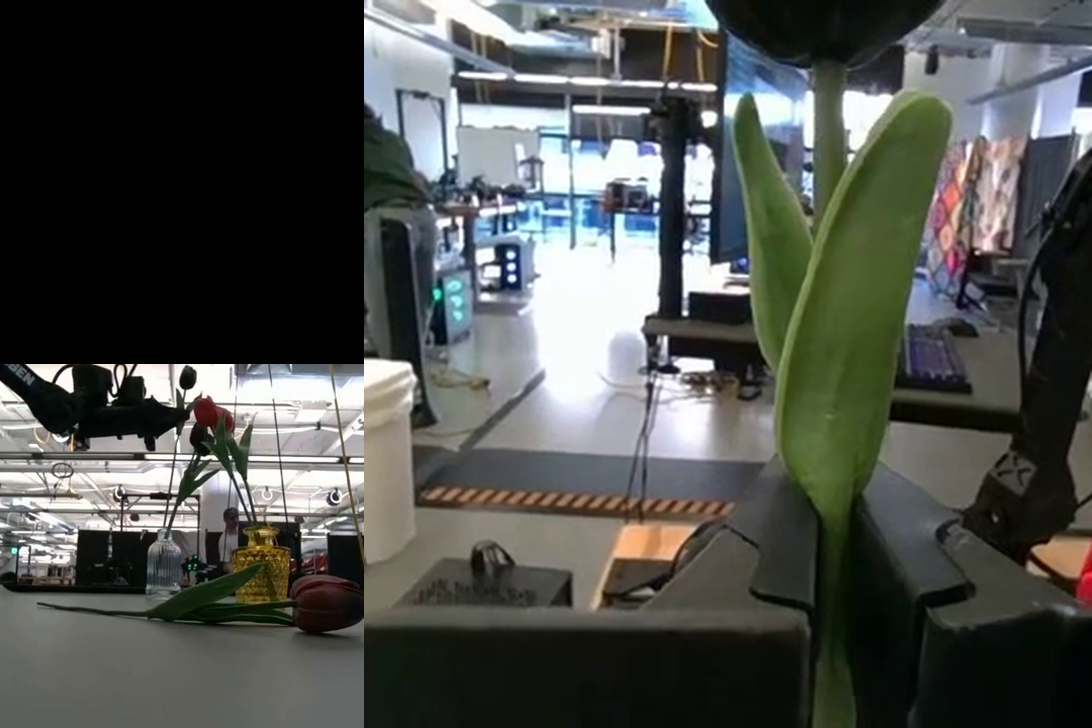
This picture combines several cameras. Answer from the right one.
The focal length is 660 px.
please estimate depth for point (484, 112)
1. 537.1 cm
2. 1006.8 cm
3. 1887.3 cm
1. 537.1 cm
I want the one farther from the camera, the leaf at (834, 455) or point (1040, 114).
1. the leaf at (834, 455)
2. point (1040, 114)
2. point (1040, 114)
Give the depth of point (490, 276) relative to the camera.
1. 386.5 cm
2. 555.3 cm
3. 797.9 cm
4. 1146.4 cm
2. 555.3 cm
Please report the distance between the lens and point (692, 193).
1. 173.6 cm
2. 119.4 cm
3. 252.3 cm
2. 119.4 cm
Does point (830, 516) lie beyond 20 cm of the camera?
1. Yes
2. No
2. No
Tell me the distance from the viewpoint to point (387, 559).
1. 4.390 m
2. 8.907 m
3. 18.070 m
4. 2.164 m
4. 2.164 m
